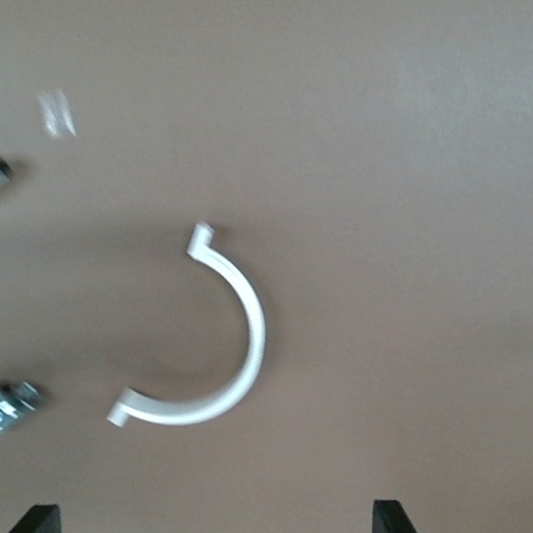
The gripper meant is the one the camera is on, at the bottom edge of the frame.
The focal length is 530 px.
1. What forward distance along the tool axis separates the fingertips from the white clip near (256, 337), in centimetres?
28.3 centimetres
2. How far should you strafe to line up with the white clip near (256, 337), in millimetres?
12 millimetres to the right
